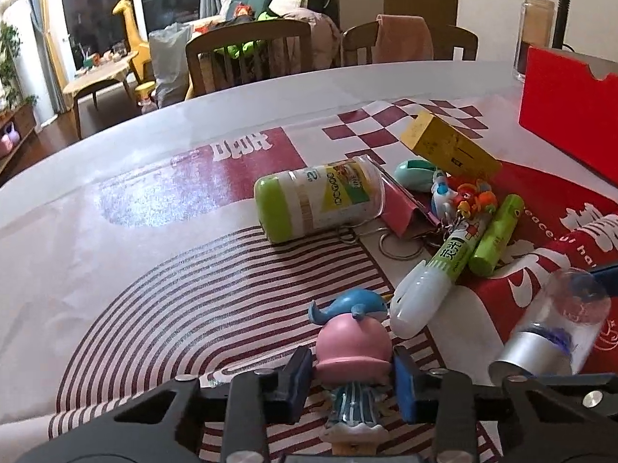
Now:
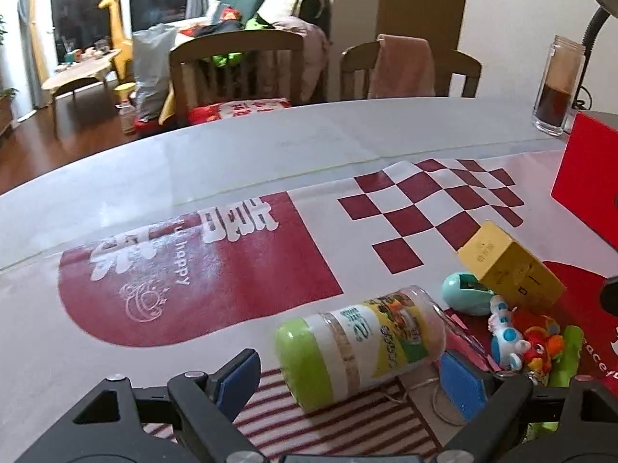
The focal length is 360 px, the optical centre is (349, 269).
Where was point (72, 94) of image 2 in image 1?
[93, 96]
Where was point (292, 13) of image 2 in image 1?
[301, 5]
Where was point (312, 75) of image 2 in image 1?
[323, 62]
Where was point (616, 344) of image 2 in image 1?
[566, 219]
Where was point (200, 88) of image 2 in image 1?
[217, 80]
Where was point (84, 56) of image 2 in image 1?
[102, 60]
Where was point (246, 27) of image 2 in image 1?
[257, 19]
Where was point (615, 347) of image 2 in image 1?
[564, 222]
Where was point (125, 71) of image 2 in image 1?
[144, 72]
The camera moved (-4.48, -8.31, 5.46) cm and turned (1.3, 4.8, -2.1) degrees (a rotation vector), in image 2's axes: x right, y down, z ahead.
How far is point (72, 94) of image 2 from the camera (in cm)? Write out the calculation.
Match in image 1: (93, 96)
Lens distortion: too large to triangulate
Depth by eye ≈ 258.8 cm
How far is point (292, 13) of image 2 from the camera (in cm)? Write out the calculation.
Match in image 1: (301, 5)
Lens distortion: too large to triangulate
Depth by eye ≈ 153.0 cm
